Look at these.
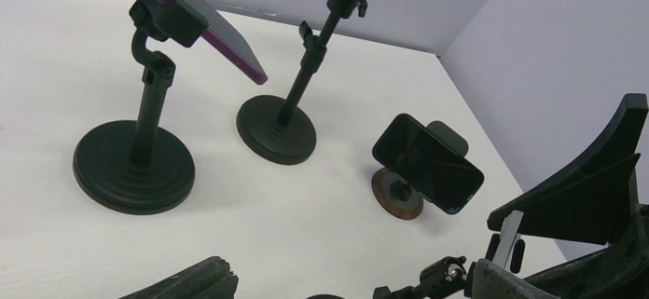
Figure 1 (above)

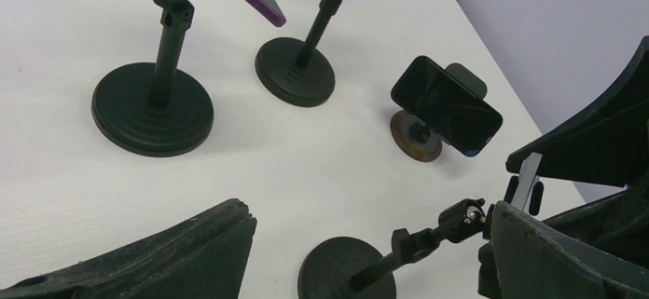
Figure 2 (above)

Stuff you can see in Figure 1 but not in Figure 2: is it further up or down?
Up
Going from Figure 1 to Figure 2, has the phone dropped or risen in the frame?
Risen
